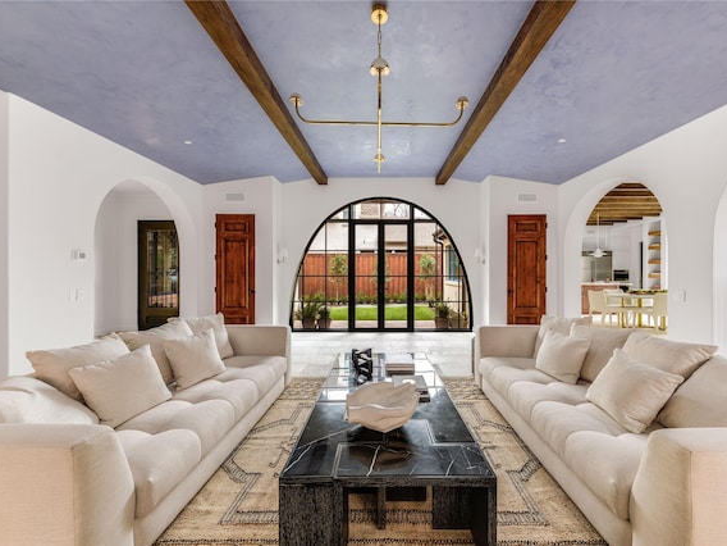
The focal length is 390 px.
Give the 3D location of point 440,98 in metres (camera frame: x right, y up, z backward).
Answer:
(0.75, 1.69, -3.70)

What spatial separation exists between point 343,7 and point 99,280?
23.9 ft

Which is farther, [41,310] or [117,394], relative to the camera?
[41,310]

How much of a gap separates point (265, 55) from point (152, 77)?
0.99 metres

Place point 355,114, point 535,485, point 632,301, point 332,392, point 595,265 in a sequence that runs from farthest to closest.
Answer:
point 595,265
point 632,301
point 355,114
point 332,392
point 535,485

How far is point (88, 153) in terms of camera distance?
417 cm

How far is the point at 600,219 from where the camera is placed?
10.9m

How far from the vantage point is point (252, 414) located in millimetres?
3122

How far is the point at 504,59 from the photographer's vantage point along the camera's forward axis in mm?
2981

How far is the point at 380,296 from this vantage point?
7.96m

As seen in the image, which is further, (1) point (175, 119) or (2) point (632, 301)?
(2) point (632, 301)

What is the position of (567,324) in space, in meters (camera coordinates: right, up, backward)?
(1.88, -0.48, -3.48)

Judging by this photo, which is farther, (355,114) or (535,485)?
(355,114)

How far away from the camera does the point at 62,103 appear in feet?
11.7

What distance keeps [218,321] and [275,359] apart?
27.9 inches

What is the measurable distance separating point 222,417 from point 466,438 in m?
1.50

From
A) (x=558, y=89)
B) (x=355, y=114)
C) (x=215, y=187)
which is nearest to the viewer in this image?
(x=558, y=89)

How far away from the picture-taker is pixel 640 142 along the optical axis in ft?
13.9

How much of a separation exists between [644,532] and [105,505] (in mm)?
2094

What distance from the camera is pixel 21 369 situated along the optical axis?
3372 mm

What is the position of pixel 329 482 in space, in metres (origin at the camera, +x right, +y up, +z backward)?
(-0.14, -0.88, -1.64)

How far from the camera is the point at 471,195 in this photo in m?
6.91

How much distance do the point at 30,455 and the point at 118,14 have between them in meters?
2.55
